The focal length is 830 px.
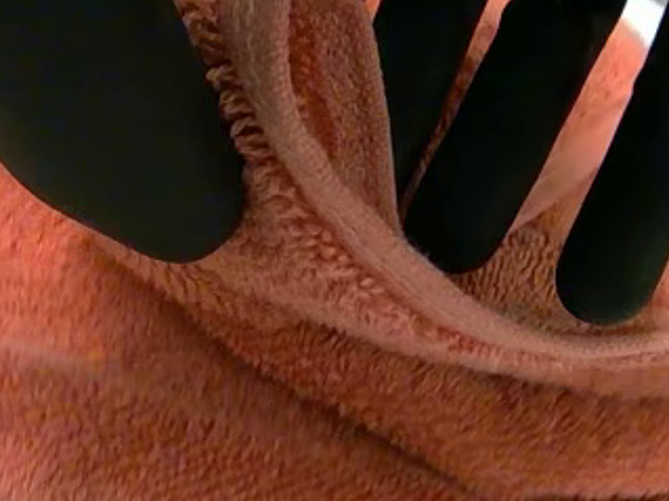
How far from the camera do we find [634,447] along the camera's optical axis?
156 mm

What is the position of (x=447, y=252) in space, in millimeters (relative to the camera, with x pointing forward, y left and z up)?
(134, -18, 0)

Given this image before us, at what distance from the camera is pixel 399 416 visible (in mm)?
158

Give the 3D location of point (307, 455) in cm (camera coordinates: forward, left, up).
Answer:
(15.7, 0.5, -3.9)

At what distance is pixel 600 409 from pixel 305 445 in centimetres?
5.8

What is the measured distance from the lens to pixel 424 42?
0.137 m

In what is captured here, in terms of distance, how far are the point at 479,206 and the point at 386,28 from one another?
3.3 centimetres

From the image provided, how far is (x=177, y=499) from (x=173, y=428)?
0.62 inches

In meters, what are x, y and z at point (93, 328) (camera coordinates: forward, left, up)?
(0.161, 0.047, -0.015)

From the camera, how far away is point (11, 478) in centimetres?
12.8

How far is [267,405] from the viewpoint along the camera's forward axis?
0.161 metres

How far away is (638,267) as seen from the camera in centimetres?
11.9

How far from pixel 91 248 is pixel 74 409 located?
0.141 ft

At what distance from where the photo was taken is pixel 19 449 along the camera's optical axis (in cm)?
13.1

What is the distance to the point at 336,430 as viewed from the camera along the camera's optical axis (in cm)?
16.2

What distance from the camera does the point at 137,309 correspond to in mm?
166

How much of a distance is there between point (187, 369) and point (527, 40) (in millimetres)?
87

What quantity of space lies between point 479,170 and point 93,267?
83 millimetres
